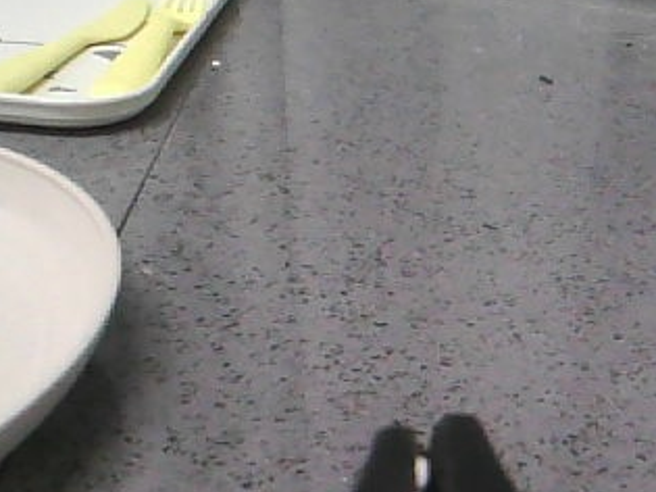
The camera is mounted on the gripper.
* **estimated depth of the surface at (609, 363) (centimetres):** 28.6
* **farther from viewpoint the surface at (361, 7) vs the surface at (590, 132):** surface at (361, 7)
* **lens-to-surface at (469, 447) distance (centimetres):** 10.4
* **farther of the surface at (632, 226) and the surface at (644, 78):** surface at (644, 78)
